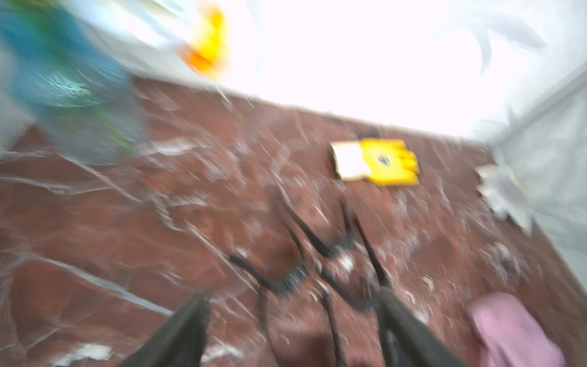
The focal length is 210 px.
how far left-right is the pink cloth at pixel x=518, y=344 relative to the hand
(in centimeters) right 34.4 centimeters
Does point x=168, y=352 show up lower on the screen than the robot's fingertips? yes
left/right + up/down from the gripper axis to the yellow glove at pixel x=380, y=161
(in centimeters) right 19.9 centimeters, down 8.2 centimeters
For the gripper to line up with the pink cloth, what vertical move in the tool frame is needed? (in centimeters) down 25.8 centimeters
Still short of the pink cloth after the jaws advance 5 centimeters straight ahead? yes
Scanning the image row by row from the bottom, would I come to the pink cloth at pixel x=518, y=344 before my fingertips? yes
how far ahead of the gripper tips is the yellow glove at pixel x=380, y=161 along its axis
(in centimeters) ~37.4 centimeters
